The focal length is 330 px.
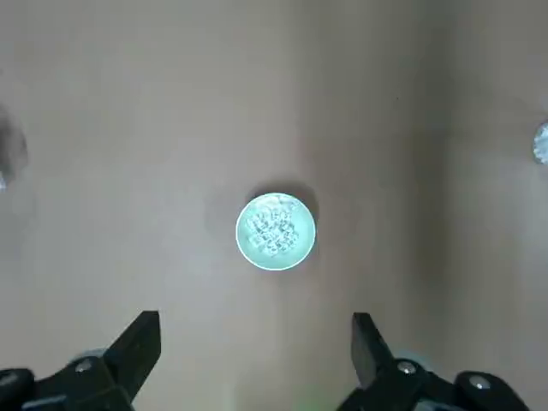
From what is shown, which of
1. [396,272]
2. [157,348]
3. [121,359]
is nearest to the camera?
[121,359]

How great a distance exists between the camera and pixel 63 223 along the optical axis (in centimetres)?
60.4

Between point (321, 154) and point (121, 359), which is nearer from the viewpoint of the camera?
point (121, 359)

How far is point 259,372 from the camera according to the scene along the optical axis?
0.66 meters

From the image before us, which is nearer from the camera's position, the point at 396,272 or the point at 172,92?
the point at 172,92

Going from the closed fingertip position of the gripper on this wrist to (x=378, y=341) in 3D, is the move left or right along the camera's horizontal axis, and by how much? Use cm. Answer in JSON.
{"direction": "right", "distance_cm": 4.4}

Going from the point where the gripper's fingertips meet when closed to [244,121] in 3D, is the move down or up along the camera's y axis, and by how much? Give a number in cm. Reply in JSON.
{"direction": "up", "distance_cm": 20.7}

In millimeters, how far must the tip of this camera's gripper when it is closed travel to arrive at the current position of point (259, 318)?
510

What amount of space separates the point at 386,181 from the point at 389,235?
0.327 ft

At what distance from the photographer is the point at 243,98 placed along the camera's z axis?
57.8 cm

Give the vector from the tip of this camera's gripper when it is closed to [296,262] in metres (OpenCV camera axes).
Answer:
(0.045, 0.040, 0.422)

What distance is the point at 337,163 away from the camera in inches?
23.60

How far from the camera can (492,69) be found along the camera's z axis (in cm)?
58.1

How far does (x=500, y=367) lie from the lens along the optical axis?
0.67m

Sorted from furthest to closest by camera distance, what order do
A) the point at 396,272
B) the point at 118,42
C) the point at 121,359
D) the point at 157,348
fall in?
1. the point at 396,272
2. the point at 118,42
3. the point at 157,348
4. the point at 121,359

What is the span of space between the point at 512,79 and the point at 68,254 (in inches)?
34.09

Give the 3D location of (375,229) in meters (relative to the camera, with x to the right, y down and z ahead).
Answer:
(0.186, 0.037, 0.619)

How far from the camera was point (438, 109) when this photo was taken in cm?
58.9

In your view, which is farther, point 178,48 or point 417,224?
point 417,224

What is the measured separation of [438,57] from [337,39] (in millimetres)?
181

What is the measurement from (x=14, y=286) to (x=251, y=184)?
0.49 meters

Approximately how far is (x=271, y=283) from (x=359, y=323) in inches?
20.13

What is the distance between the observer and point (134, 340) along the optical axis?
11.7cm

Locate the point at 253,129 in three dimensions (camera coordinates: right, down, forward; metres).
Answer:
(-0.038, -0.142, 0.587)

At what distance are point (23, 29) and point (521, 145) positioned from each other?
891mm

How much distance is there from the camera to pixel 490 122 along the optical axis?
0.59 m

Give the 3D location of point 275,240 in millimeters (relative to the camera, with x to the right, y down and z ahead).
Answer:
(0, 54, 603)
